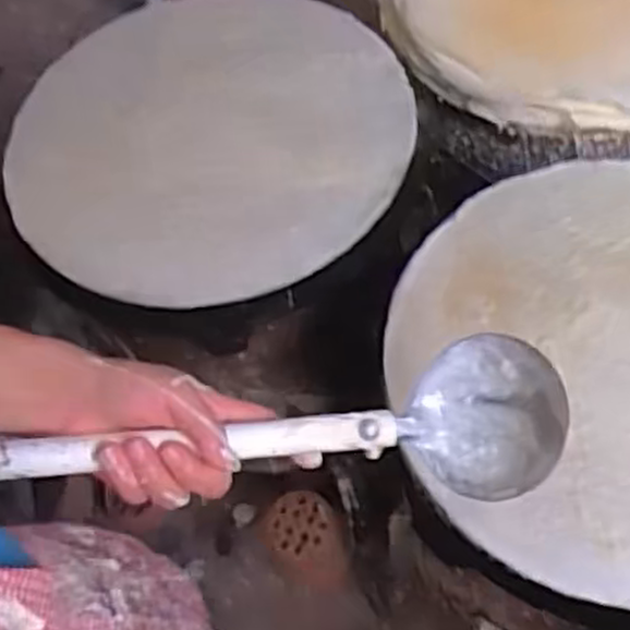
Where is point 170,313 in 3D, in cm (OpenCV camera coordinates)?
(-12.5, -0.2, 73.0)

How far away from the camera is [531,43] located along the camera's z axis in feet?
2.968

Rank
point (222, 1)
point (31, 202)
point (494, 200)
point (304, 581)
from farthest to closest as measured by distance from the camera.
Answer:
point (304, 581), point (222, 1), point (31, 202), point (494, 200)

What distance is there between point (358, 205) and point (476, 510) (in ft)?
0.932

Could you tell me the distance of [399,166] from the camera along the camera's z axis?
0.754 meters

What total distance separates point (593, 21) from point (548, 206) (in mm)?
325

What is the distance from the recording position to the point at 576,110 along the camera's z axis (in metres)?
0.828

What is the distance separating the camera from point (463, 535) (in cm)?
60.6

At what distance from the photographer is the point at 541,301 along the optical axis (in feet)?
2.237

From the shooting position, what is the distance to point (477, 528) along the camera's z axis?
1.988ft

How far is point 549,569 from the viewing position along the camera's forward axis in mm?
580

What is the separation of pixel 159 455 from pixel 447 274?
32.8cm

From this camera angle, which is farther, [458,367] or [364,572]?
[364,572]

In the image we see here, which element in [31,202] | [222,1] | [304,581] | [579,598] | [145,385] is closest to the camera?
[145,385]

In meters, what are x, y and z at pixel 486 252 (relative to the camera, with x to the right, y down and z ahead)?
(0.146, -0.053, 0.702)

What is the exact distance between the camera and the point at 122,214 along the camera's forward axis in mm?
816

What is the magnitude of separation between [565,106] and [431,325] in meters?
0.304

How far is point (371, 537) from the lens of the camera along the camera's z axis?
1.287 meters

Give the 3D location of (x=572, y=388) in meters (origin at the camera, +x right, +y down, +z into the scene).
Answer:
(0.197, 0.056, 0.630)

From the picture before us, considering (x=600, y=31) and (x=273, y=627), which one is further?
(x=273, y=627)

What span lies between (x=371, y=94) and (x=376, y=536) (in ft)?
2.389

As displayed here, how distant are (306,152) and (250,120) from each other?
7.9 cm
